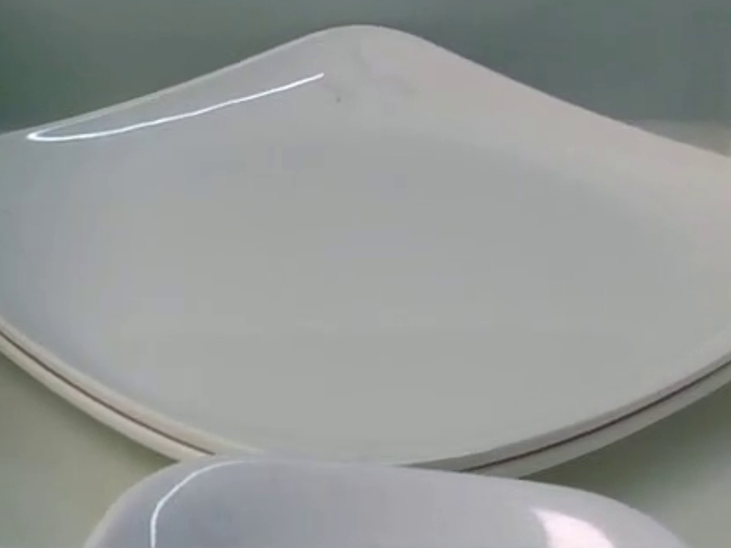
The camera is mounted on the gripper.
Euclidean the plates seen at (371, 244)–point (225, 347): 80 millimeters
